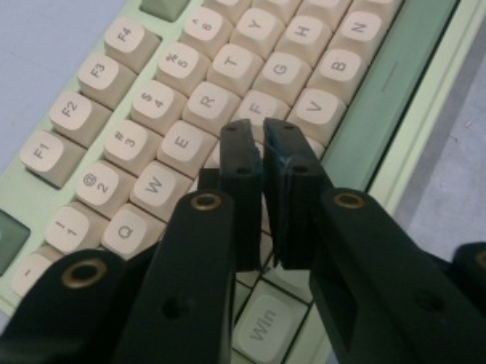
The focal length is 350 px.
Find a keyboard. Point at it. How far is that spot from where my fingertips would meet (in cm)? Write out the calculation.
Where the fingertips would meet: at (254, 156), depth: about 10.8 cm
Keyboard: at (332, 55), depth: about 13.0 cm
Forward = object depth - fingertip depth = 13.0 - 10.8 = 2.2 cm
Right of the fingertips: about 3.0 cm
Down from the fingertips: about -3.9 cm
Distance = sqrt(forward^2 + right^2 + down^2) = sqrt(2.2^2 + 3.0^2 + (-3.9)^2) = 5.4 cm
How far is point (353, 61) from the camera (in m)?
0.127
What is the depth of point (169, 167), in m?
0.129
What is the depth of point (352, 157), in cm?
11.8
